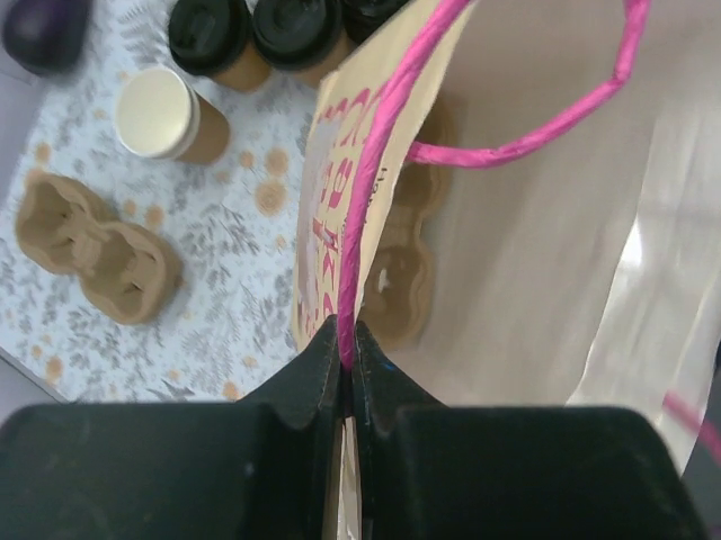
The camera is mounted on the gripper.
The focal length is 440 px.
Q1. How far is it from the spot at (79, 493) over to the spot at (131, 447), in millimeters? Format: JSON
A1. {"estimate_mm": 4}

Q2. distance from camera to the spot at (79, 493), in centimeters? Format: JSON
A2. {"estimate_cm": 3.0}

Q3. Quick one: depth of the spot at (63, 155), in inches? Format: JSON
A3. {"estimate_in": 23.1}

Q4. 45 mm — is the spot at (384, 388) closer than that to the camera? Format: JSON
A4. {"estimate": false}

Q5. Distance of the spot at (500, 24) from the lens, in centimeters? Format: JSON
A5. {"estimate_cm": 23.6}

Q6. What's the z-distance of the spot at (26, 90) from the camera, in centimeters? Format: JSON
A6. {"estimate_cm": 59.1}

